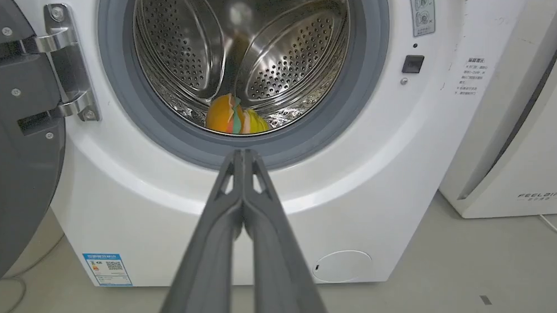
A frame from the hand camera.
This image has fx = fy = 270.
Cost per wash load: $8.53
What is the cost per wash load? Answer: $8.53
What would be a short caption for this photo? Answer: Gripper facing an open front-loading drum
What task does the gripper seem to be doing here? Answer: Loading or unloading a washer
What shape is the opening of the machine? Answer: Round
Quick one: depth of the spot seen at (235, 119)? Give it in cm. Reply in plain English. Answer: Roughly 52.8 cm.
